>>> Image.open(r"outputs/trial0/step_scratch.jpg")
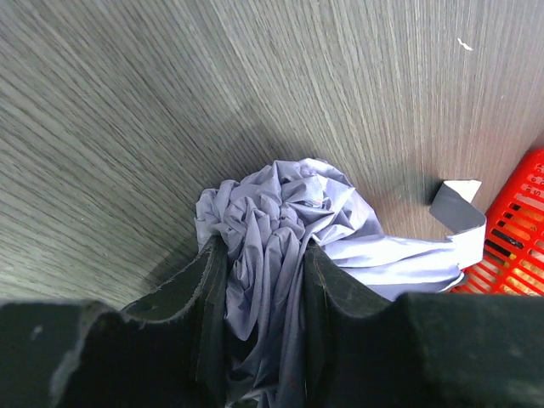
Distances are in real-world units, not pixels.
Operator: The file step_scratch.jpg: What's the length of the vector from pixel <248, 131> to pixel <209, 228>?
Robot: Approximately 45 millimeters.
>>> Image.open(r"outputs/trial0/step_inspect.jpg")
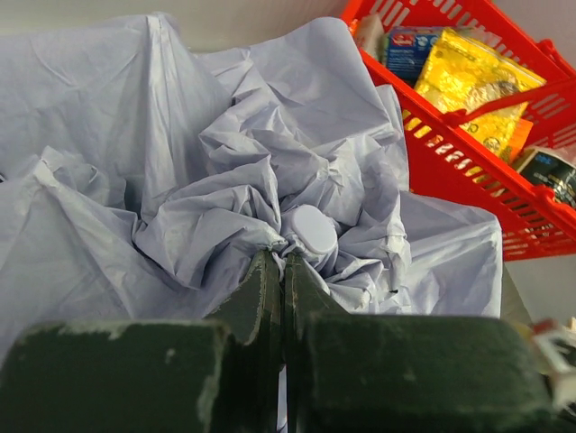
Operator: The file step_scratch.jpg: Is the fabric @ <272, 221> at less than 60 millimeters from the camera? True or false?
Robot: False.
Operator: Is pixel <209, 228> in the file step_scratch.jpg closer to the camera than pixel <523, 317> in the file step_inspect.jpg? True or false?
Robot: True.
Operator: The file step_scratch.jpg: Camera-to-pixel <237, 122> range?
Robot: Approximately 137 millimeters.
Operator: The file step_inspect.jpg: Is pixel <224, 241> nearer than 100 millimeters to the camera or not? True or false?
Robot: False.
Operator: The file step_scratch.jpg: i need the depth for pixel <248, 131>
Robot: Approximately 142 millimeters.
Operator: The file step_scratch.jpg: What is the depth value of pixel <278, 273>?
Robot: Approximately 128 millimeters.
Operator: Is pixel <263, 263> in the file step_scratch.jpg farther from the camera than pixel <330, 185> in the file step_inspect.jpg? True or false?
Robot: False.
